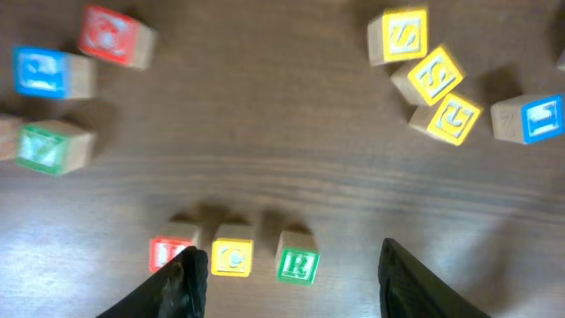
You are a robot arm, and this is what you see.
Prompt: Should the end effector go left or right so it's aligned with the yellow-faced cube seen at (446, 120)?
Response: Right

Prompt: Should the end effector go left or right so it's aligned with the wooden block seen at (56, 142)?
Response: Left

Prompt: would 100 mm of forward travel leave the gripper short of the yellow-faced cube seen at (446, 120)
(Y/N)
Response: Y

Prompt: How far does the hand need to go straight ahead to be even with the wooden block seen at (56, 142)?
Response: 11.6 cm

